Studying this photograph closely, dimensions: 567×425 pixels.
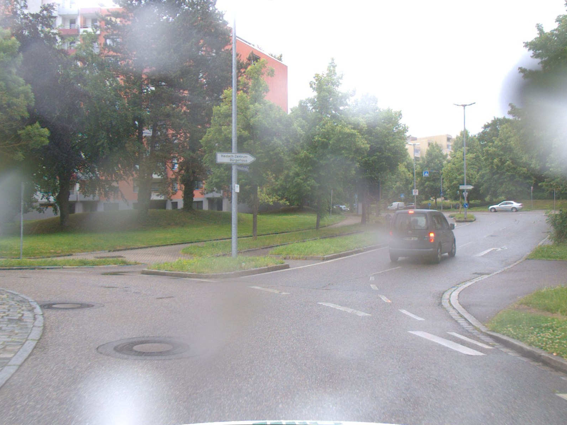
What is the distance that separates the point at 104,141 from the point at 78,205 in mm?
40005

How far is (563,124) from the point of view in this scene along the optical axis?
69.4 ft

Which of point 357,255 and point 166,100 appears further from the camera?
point 166,100

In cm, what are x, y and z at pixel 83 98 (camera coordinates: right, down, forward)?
(-1264, -684, 3571)

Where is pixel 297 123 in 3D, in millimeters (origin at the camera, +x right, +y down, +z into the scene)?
(973, -5781, 38994)

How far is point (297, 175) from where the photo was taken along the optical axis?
38314 mm

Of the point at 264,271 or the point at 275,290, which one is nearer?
the point at 275,290

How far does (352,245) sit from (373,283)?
1019 centimetres

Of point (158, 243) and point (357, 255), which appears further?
point (158, 243)

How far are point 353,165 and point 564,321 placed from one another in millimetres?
33301

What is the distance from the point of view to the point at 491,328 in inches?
328

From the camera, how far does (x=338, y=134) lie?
124ft

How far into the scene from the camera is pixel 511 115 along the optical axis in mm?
23900

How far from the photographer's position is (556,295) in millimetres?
10616

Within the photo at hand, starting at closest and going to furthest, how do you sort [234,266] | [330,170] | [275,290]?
[275,290] → [234,266] → [330,170]

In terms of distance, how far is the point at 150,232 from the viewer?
127 feet

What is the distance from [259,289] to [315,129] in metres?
28.0

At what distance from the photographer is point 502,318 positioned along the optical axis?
867 cm

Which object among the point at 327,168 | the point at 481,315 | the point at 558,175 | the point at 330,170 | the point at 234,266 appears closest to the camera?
the point at 481,315

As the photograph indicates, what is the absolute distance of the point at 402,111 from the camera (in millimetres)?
51043

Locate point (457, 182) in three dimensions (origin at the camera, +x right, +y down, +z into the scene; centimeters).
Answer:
(1915, -310, 6342)

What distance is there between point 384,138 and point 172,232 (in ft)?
62.5

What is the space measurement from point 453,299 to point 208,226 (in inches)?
1344
